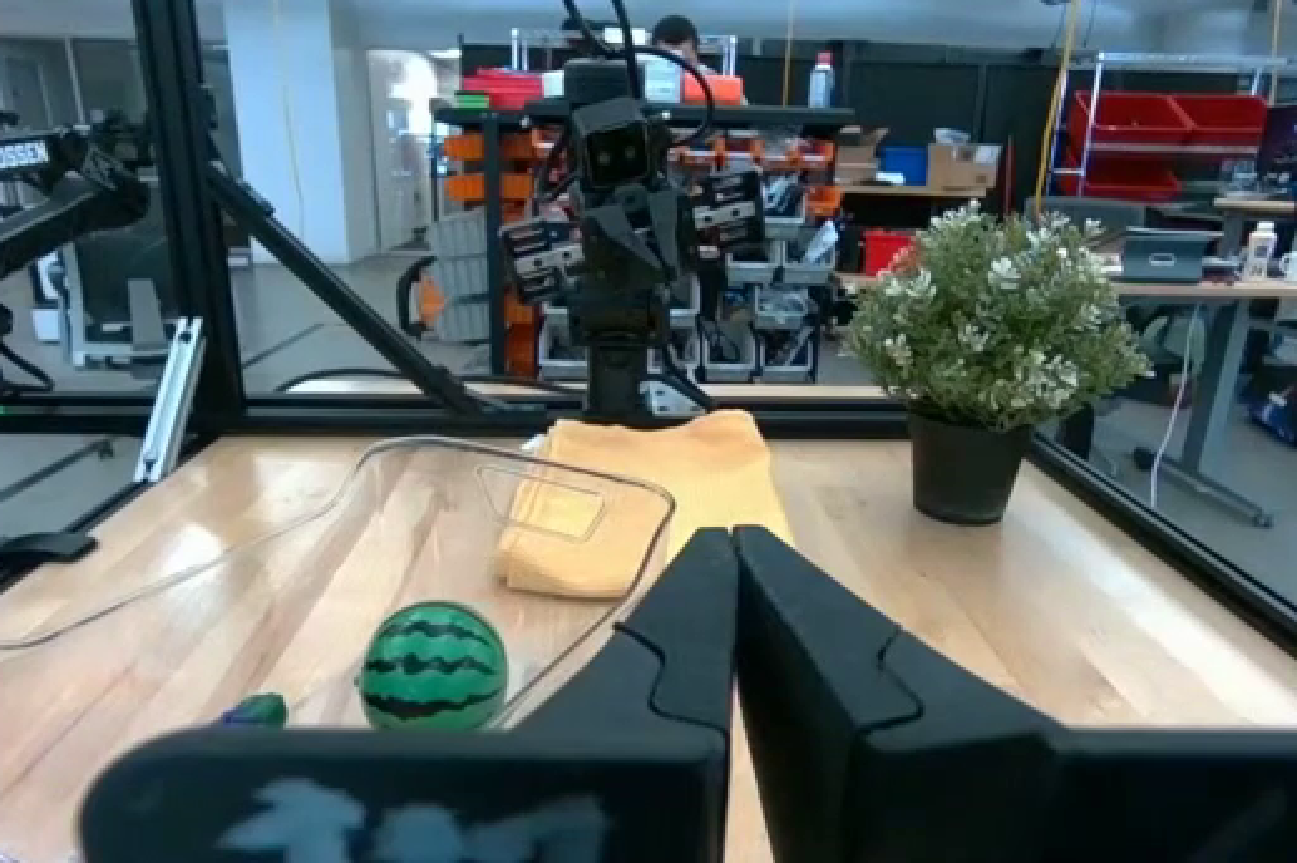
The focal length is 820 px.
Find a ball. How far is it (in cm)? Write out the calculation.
Location: (430, 681)
Edges: (365, 666), (505, 666)
Size in pixels = 505 − 365 = 140 px
True size ≈ 5.6 cm
Distance from the camera = focal length × true size / size in pixels = 820 × 5.6 / 140 = 32.8 cm
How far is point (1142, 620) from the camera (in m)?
0.46
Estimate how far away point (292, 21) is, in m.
4.38
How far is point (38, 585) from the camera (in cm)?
47.4
